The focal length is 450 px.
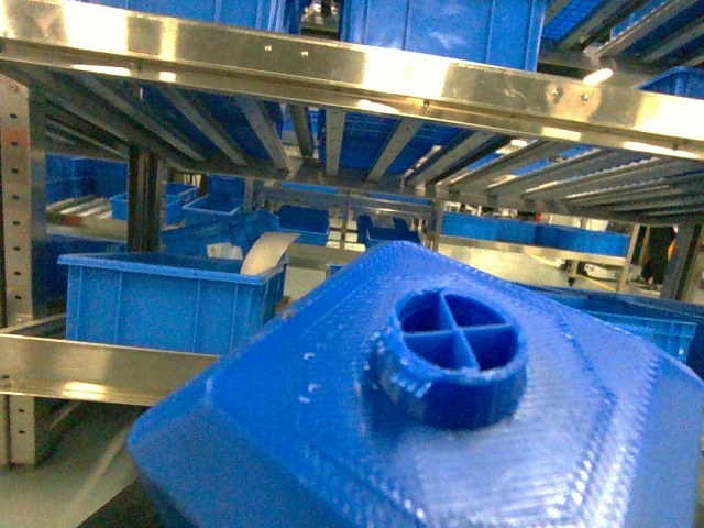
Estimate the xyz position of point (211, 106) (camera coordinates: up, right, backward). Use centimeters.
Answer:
(38.5, -34.8, -102.0)

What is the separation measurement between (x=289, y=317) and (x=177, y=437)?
0.033m

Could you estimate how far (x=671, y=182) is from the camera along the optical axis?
3.804 feet

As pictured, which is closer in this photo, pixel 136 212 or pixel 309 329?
pixel 309 329

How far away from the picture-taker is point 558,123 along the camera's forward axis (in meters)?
0.748

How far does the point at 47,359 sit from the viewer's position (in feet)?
2.538

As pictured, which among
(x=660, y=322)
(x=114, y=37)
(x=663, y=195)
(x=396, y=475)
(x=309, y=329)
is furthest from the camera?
(x=663, y=195)

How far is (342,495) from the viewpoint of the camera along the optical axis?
0.059 m

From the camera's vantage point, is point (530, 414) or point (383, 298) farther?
point (383, 298)

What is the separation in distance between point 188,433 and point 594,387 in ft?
0.224

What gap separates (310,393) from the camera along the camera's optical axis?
7.3cm

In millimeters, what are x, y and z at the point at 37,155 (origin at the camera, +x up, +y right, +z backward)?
(228, -629, -854)

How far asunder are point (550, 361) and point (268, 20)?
32.58 inches

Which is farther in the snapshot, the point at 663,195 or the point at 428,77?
the point at 663,195

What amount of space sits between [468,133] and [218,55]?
52.4cm

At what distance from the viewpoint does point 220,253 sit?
4.325ft

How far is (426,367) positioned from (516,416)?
0.018 m

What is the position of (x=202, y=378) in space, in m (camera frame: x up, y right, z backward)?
(-0.018, -0.027, -0.074)

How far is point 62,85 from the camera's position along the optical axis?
84.0 centimetres

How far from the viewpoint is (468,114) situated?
738mm

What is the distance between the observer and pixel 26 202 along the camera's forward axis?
0.851 meters

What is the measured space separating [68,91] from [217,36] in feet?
1.311

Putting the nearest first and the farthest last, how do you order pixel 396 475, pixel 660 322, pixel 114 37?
pixel 396 475, pixel 114 37, pixel 660 322
